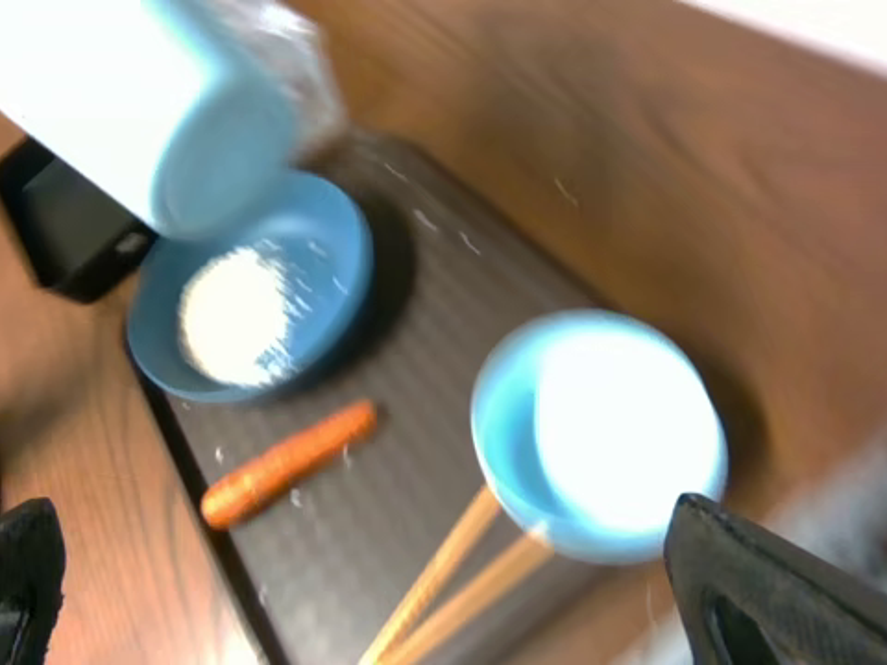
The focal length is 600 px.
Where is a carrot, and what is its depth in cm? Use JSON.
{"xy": [252, 486], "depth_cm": 39.5}
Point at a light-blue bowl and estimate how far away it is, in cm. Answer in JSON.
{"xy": [592, 544], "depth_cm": 29.2}
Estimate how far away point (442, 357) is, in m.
0.421
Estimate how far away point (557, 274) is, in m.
0.420
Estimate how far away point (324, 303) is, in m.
0.473
